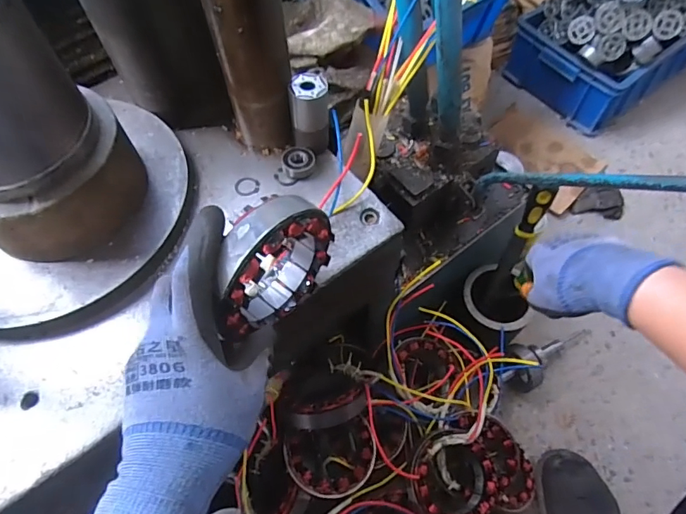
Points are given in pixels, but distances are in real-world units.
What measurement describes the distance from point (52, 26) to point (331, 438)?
2.134ft

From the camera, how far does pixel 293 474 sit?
1.897ft

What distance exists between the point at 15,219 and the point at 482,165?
0.52m

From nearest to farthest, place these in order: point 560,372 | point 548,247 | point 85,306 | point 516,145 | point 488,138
point 85,306 < point 548,247 < point 488,138 < point 560,372 < point 516,145

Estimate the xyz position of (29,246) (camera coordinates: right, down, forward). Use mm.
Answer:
(-263, -9, 389)

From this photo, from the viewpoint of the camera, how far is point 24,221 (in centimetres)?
36.0

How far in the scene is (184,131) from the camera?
0.51 metres

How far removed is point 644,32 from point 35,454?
3.937 ft

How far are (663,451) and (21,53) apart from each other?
3.179 ft

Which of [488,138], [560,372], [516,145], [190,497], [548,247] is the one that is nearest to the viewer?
[190,497]

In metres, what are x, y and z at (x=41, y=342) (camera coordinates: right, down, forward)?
(-0.256, 0.073, 0.394)

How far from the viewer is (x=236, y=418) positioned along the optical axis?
28.9 centimetres

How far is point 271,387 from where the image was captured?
0.66 m

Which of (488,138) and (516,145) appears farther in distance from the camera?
(516,145)

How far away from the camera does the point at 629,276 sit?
380 mm

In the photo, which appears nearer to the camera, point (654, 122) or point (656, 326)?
point (656, 326)

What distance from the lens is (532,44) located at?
1.07m

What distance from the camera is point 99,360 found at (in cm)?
39.2

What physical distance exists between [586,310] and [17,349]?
1.648 feet

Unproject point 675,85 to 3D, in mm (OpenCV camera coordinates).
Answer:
(856, -442, 1192)

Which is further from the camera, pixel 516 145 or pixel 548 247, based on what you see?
pixel 516 145

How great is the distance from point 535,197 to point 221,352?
462 mm

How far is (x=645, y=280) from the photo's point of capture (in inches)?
14.76
